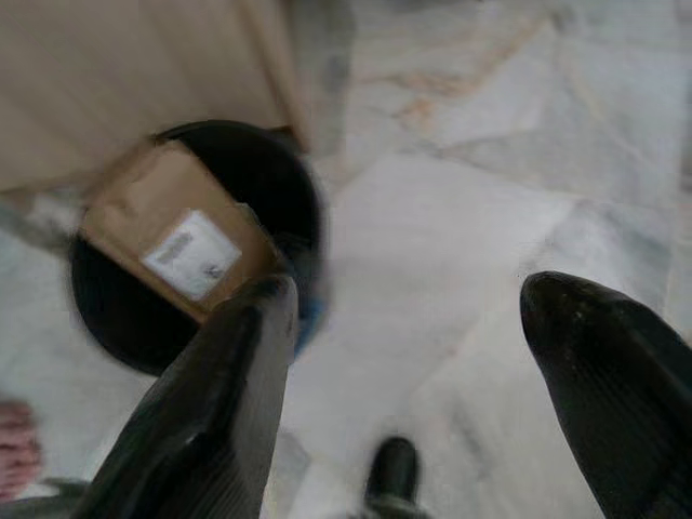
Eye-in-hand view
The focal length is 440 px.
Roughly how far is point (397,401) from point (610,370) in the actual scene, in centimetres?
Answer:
Approximately 63.4 cm
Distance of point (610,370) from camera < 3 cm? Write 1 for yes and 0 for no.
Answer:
0
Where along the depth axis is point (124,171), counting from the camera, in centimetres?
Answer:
Approximately 49.9 cm
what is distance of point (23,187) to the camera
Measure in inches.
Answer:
Approximately 33.3 in
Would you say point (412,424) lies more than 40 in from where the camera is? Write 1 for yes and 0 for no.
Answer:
0
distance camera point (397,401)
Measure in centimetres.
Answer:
Approximately 66.6 cm
